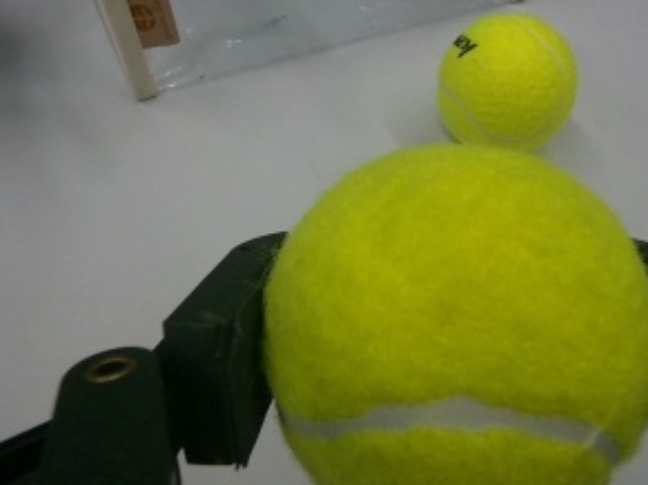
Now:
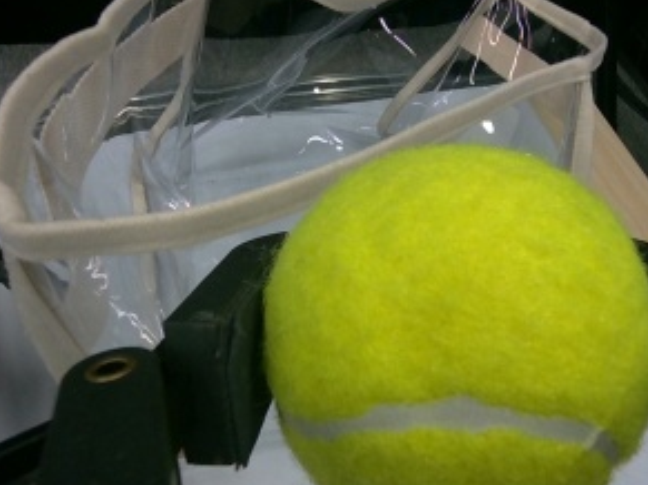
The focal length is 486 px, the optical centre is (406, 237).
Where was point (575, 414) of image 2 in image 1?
moved
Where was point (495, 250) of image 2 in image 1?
moved
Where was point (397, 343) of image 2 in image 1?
moved
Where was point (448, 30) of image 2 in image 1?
out of view
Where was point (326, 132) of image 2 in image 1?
out of view
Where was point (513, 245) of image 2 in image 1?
moved
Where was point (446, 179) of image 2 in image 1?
moved
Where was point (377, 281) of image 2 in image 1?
moved
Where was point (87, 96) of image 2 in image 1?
out of view
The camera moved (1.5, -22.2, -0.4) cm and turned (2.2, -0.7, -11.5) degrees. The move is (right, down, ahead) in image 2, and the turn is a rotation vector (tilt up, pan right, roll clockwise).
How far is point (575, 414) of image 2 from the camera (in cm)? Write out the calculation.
Same point in image 1: it moved, so can't triangulate
Estimated depth ≈ 6.0 cm
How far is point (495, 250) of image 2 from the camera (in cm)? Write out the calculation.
Same point in image 1: it moved, so can't triangulate
Estimated depth ≈ 6.4 cm
